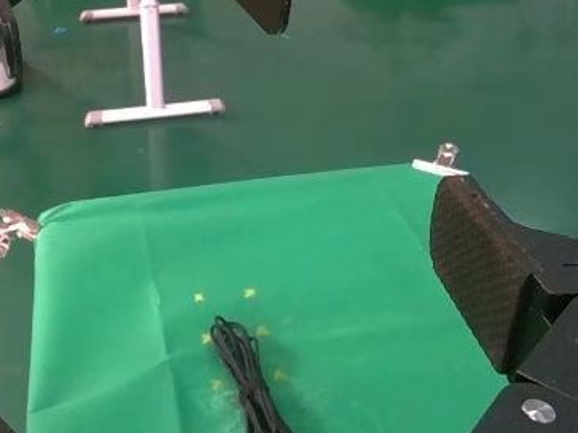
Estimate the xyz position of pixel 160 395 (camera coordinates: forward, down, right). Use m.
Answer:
(0.713, 0.180, -0.132)

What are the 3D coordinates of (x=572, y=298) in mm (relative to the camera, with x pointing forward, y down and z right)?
(116, 12, 42)

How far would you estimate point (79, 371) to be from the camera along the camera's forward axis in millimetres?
724

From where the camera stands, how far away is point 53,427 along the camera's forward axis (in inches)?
26.27

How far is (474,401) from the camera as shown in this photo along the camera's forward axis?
29.23 inches

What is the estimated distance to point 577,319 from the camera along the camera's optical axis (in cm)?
10.8

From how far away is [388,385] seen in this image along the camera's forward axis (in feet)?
2.467

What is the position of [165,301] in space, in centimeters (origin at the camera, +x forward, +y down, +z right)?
(81.5, 9.9, -14.6)

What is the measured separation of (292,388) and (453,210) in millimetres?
614

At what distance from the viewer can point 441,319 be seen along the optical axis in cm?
82.4

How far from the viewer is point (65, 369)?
72.1cm

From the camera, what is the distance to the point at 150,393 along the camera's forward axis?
2.341 ft

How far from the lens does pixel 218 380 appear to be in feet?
2.412
